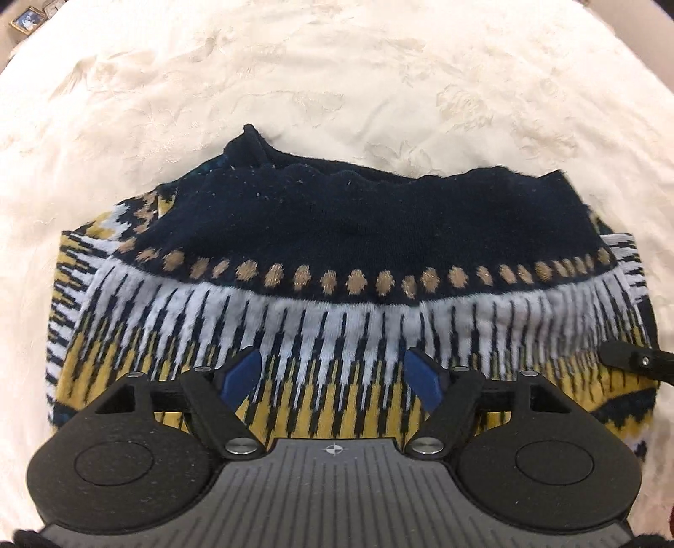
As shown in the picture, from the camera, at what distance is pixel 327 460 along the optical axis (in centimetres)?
5.7

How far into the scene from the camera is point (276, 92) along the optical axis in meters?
0.230

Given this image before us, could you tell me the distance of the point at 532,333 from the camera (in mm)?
161

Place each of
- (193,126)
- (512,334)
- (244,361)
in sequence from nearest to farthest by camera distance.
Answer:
(244,361) → (512,334) → (193,126)

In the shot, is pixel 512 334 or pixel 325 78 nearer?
pixel 512 334

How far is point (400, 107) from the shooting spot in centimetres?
22.7

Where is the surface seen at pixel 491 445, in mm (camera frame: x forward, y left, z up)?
(58, -35, -36)

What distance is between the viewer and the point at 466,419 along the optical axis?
0.234 feet

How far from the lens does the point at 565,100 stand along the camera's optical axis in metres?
0.245

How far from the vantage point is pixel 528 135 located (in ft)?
0.730

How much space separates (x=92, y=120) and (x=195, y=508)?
35.2 cm

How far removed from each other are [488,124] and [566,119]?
125 millimetres

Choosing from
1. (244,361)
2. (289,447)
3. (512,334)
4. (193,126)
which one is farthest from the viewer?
(193,126)

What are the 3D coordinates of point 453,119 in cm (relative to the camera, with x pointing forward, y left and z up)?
(22.5, -9.8, 14.2)

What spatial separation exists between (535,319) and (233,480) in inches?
7.05

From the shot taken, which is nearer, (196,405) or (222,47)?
(196,405)

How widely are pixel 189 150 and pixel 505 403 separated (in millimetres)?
259

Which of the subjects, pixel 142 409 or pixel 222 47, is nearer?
pixel 142 409

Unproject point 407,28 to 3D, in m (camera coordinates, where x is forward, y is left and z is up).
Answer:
(0.264, -0.081, 0.298)

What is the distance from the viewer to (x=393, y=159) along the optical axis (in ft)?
0.698

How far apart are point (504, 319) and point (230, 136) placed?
0.233 m

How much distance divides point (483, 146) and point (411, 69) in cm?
10.9

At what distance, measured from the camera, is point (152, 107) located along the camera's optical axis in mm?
222
